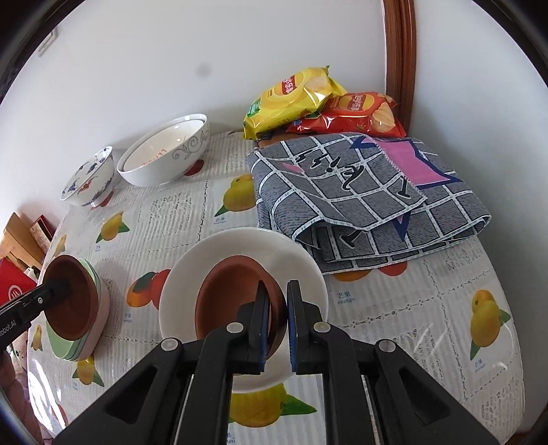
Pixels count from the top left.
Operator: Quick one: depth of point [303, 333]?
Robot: Maybe 7.6 centimeters.
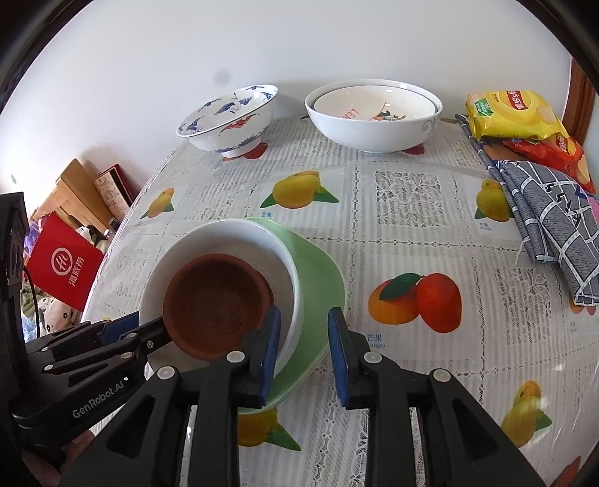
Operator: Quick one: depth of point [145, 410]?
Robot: Maybe 4.8 centimeters.
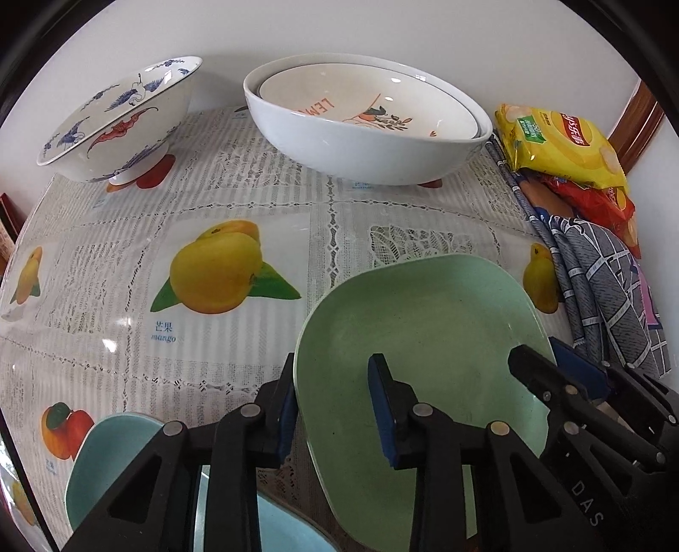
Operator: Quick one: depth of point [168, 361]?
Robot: Maybe 12.0 centimeters.
